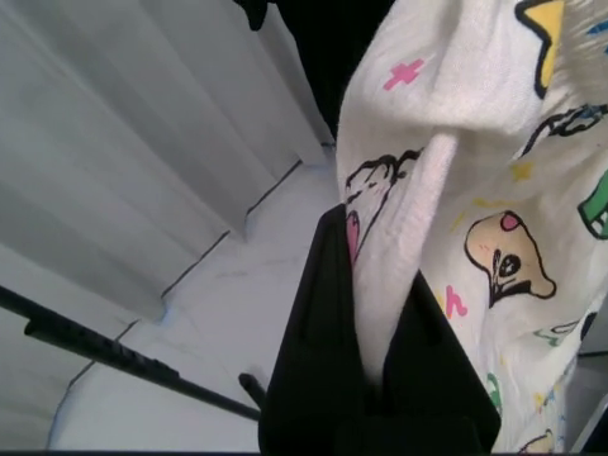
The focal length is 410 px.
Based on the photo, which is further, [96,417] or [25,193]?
[96,417]

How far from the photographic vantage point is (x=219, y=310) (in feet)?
4.655

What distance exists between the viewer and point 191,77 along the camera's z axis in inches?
50.01

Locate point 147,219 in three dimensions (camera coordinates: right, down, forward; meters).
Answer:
(-0.524, -0.027, 1.405)

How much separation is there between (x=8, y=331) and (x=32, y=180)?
0.502 m

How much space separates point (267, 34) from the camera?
126.2 cm

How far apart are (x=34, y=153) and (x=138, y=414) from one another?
2.721 ft

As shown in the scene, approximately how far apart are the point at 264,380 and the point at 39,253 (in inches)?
28.71

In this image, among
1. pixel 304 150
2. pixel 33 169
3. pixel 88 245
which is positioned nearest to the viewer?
pixel 33 169

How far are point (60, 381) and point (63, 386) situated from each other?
0.024m

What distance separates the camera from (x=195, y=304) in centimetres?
147.4

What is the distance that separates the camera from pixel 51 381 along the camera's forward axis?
143.6cm

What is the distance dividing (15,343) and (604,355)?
1.549 metres

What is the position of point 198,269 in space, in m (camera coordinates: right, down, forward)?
(-0.395, 0.157, 1.567)

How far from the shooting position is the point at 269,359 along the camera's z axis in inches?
48.72

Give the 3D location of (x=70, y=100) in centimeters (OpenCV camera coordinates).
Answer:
(-59.3, -32.4, 106.3)

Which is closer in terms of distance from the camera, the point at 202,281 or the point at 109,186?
the point at 109,186

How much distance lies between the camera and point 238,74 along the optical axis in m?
1.341

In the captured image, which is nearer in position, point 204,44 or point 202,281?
point 204,44

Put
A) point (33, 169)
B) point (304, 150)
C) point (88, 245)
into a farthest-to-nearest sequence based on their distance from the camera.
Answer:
1. point (304, 150)
2. point (88, 245)
3. point (33, 169)

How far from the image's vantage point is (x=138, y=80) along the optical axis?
1170 mm

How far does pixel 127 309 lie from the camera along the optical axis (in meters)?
1.431

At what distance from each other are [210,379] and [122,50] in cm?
97.3
